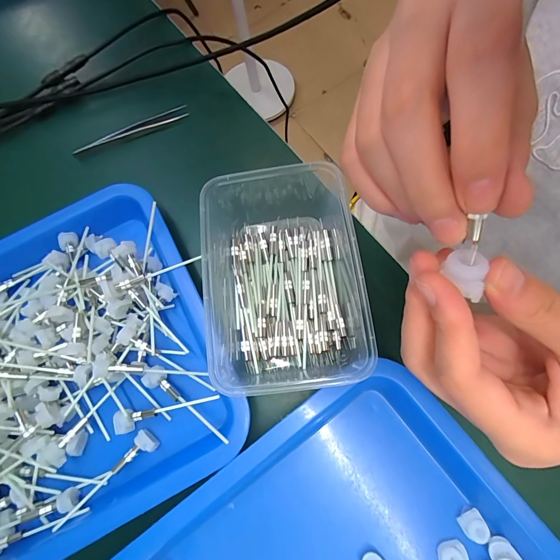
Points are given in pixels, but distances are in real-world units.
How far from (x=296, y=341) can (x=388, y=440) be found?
0.105 m

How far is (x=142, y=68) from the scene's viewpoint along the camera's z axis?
1.196 feet

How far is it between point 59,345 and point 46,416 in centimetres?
5.5

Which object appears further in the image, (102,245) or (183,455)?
(102,245)

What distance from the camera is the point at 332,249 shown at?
11.16 inches

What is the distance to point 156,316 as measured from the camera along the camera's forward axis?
0.901 feet

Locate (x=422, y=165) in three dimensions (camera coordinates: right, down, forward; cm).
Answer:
(4.5, -3.6, 10.2)

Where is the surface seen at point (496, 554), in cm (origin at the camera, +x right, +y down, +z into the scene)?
(14.7, 18.6, 21.8)

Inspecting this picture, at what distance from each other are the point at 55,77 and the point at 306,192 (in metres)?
0.320

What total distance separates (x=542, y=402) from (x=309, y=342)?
0.162 meters

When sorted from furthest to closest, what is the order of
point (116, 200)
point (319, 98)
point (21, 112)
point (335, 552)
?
point (319, 98)
point (21, 112)
point (116, 200)
point (335, 552)

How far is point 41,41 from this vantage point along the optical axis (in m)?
0.429

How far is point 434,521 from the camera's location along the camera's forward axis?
0.234 meters

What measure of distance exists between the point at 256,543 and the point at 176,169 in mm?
359

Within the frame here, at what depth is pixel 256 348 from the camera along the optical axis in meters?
0.268

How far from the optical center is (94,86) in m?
0.365

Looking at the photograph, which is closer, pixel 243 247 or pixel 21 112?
pixel 243 247

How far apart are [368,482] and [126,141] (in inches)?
15.80

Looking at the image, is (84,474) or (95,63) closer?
(84,474)

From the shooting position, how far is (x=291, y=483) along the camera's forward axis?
0.815 ft

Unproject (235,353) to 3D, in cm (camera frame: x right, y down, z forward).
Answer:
(-3.6, 6.1, 26.5)

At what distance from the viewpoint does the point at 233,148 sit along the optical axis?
1.208 feet

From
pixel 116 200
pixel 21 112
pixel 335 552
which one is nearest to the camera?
pixel 335 552
